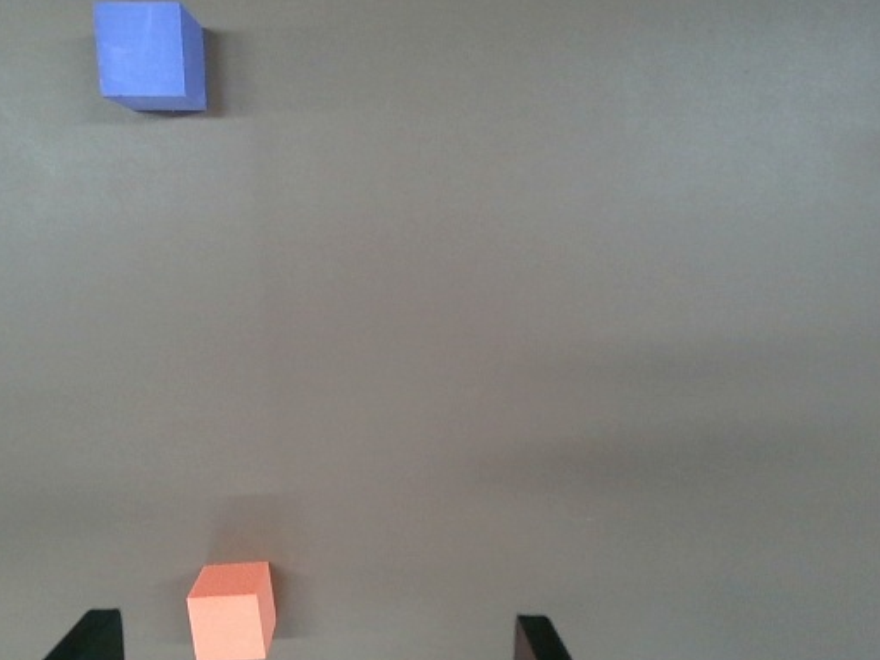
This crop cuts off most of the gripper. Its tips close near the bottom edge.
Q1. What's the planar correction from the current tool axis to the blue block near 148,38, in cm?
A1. Aligning the claw with the blue block near 148,38 in the end effector's frame takes 13.8 centimetres to the left and 26.3 centimetres up.

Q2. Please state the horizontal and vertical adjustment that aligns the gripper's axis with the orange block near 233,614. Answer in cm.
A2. It's 10.1 centimetres to the left and 17.9 centimetres down.

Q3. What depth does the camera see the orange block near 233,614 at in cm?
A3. Approximately 56.3 centimetres.

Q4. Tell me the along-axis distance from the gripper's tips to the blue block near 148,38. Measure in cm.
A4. Approximately 32.6 centimetres.

